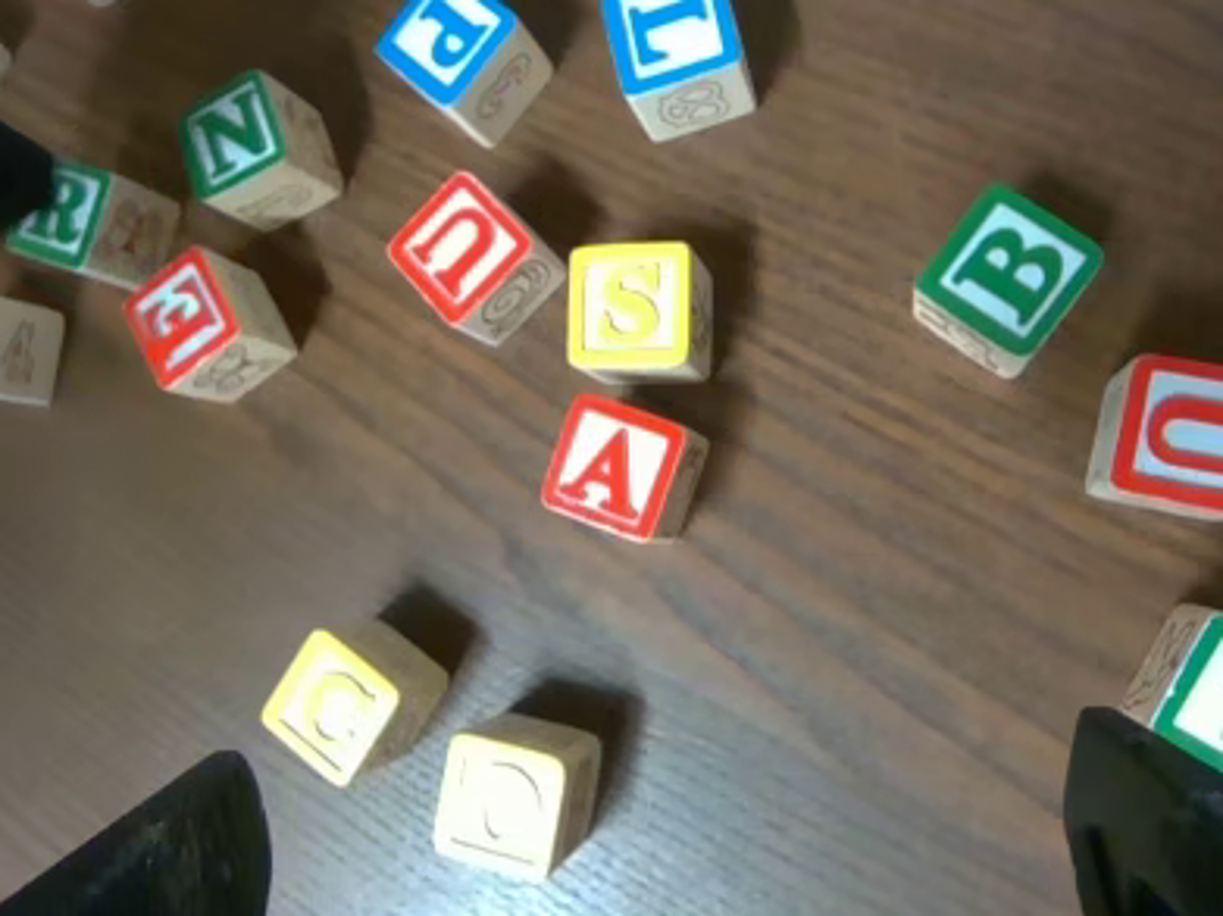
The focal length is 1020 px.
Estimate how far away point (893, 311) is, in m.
0.26
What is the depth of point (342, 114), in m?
0.30
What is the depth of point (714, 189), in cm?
27.2
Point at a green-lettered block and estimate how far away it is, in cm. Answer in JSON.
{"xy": [1011, 270], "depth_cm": 22.2}
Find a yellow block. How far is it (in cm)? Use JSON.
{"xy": [517, 786], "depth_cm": 24.0}
